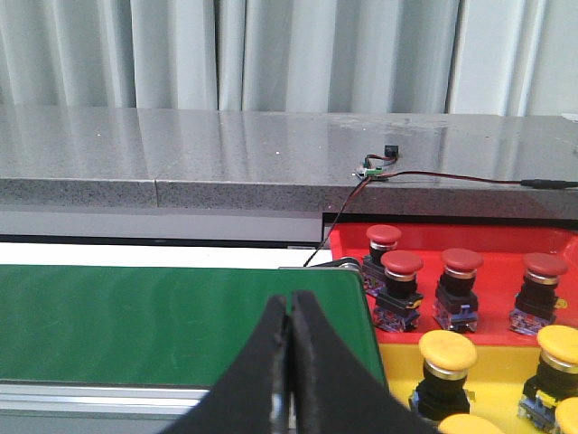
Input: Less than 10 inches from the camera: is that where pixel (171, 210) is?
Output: no
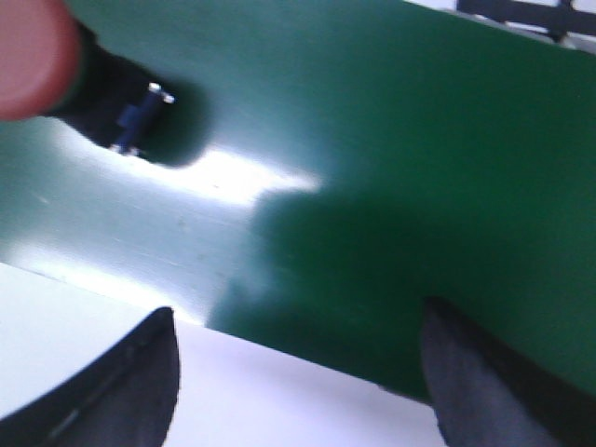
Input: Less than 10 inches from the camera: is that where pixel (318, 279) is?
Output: yes
